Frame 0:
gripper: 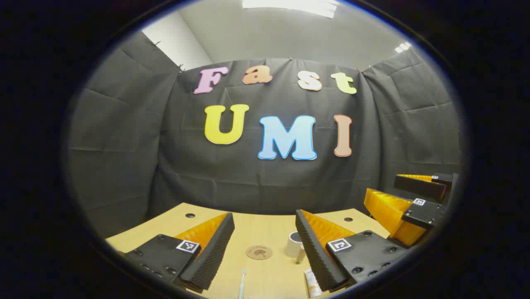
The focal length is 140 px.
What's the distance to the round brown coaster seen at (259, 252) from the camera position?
It's roughly 38.4 cm from the lens.
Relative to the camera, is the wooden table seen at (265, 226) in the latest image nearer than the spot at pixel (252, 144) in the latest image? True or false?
True.
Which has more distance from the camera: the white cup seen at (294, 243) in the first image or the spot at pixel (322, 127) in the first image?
The spot at pixel (322, 127) in the first image.
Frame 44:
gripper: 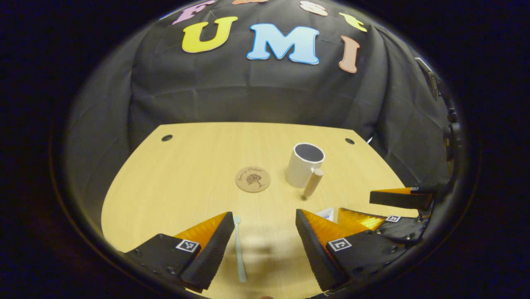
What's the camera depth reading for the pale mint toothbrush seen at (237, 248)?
21.1 cm, roughly.
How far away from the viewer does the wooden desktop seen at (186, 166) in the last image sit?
About 41.0 cm.
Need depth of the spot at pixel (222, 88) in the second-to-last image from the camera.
Approximately 100.8 cm.
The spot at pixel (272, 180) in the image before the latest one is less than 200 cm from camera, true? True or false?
True.
